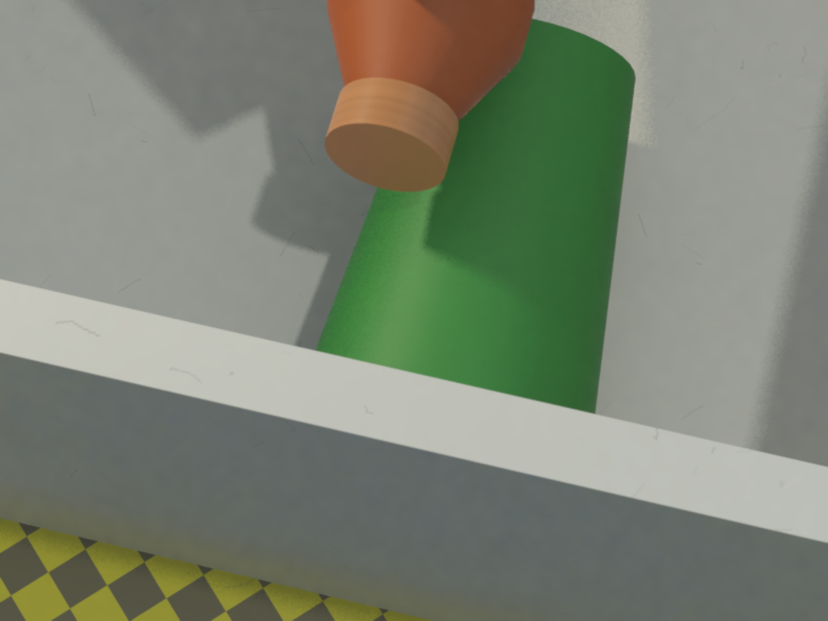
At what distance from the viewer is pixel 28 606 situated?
0.702m

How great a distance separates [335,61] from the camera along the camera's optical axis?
0.736m

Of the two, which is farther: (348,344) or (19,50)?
(19,50)

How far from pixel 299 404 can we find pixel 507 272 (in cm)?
16.4

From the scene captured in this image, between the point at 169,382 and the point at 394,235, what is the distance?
17.3cm

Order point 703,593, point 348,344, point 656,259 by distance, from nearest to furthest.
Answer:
point 703,593 < point 348,344 < point 656,259

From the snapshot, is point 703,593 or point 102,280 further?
point 102,280

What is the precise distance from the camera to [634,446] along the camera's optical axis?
48.2 centimetres

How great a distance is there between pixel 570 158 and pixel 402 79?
0.194 feet

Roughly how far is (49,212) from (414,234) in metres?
0.128

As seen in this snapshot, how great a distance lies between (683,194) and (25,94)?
0.614ft

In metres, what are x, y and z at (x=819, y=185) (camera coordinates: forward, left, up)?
(0.720, -0.112, 0.034)

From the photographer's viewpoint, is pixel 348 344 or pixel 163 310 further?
pixel 163 310

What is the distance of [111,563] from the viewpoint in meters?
0.704

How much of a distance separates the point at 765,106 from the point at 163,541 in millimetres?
206

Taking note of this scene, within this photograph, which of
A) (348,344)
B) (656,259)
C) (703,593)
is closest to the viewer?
(703,593)

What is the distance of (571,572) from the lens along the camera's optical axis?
1.877 ft

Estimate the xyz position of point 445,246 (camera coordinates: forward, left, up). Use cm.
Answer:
(64.5, -0.8, 1.6)

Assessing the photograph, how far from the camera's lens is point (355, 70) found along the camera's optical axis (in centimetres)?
62.6

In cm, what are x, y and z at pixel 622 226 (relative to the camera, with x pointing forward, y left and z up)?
(71.9, -5.7, 2.3)

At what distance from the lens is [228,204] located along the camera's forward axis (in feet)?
2.382

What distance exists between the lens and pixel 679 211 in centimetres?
72.0

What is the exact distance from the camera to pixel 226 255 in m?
0.722
